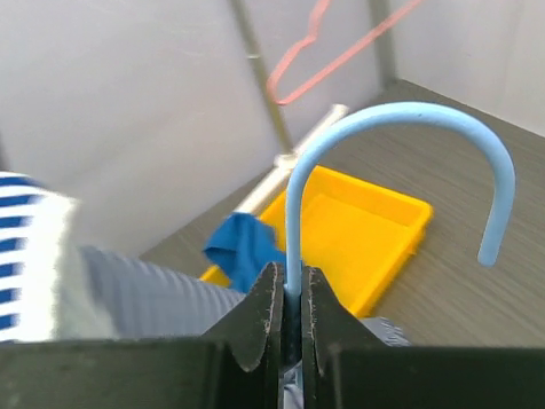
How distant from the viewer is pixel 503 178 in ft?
0.310

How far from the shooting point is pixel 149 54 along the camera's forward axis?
0.726 metres

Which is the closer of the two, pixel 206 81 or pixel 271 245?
pixel 271 245

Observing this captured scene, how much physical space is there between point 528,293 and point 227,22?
632 millimetres

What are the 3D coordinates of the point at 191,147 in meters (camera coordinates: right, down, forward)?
(-0.148, -0.105, 0.845)

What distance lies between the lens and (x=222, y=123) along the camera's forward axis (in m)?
0.857

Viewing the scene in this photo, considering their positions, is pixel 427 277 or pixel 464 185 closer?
pixel 427 277

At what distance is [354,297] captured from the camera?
2.175ft

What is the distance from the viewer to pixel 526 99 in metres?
0.764

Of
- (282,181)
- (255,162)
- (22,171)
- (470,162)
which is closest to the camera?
(22,171)

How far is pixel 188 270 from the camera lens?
0.807m

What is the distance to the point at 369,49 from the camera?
972mm

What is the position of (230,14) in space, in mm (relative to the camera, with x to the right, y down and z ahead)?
(-69, -318, 769)

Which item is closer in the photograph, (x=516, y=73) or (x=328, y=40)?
(x=516, y=73)

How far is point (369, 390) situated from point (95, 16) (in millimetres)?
732

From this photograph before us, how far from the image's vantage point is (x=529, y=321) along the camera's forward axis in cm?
55.7

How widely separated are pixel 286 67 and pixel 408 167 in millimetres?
296

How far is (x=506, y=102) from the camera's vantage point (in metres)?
0.803

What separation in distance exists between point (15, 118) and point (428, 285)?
642mm

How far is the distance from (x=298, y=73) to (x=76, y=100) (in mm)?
413

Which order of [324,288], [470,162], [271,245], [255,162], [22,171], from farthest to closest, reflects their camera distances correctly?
[255,162] → [470,162] → [22,171] → [271,245] → [324,288]

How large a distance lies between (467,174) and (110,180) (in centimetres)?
61.8

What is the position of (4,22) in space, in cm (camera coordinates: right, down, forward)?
(-34.4, -23.4, 60.7)
